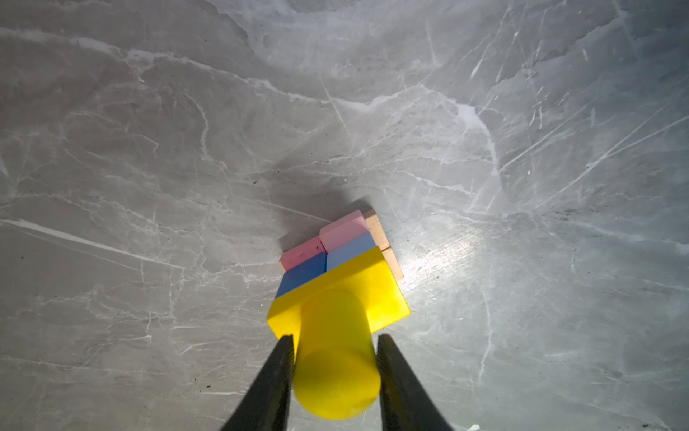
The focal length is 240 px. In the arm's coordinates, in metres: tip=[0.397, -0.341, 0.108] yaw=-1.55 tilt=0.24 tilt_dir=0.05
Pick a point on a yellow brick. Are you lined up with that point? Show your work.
Yellow brick: at (384, 287)
Where the gripper would land: (333, 351)
Gap right in the picture ≈ 0.022 m
Gap up in the picture ≈ 0.016 m
Picture right, in the arm's axes = (cos(yaw), sin(yaw)) = (cos(-1.55), sin(-1.55)) = (0.021, -1.000)
Picture up, in the arm's axes = (-sin(yaw), cos(yaw)) = (1.000, 0.021)
Move = gap right · picture right + gap up · picture up = 0.022 · (0.021, -1.000) + 0.016 · (1.000, 0.021) = (0.016, -0.022) m
New position = tip + move = (0.397, -0.341) + (0.016, -0.022) = (0.413, -0.363) m
Distance to move = √(0.016² + (-0.022)²) = 0.027 m
Lined up (within 0.02 m)? 0.027 ≥ 0.02, so no
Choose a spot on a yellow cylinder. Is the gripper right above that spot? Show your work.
Yellow cylinder: at (336, 355)
Where the gripper would land: (333, 351)
Gap right in the picture ≈ 0.001 m
Gap up in the picture ≈ 0.012 m
Picture right, in the arm's axes = (cos(yaw), sin(yaw)) = (cos(-1.55), sin(-1.55)) = (0.021, -1.000)
Picture up, in the arm's axes = (-sin(yaw), cos(yaw)) = (1.000, 0.021)
Move = gap right · picture right + gap up · picture up = 0.001 · (0.021, -1.000) + 0.012 · (1.000, 0.021) = (0.012, -0.001) m
New position = tip + move = (0.397, -0.341) + (0.012, -0.001) = (0.409, -0.342) m
Distance to move = √(0.012² + (-0.001)²) = 0.012 m
Lined up (within 0.02 m)? 0.012 < 0.02, so yes
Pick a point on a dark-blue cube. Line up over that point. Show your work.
Dark-blue cube: at (301, 274)
Where the gripper would land: (333, 351)
Gap right in the picture ≈ -0.018 m
Gap up in the picture ≈ 0.008 m
Picture right, in the arm's axes = (cos(yaw), sin(yaw)) = (cos(-1.55), sin(-1.55)) = (0.021, -1.000)
Picture up, in the arm's axes = (-sin(yaw), cos(yaw)) = (1.000, 0.021)
Move = gap right · picture right + gap up · picture up = -0.018 · (0.021, -1.000) + 0.008 · (1.000, 0.021) = (0.008, 0.018) m
New position = tip + move = (0.397, -0.341) + (0.008, 0.018) = (0.405, -0.323) m
Distance to move = √(0.008² + 0.018²) = 0.01970 m
Lined up already (within 0.02 m)? 0.01970 < 0.02, so yes
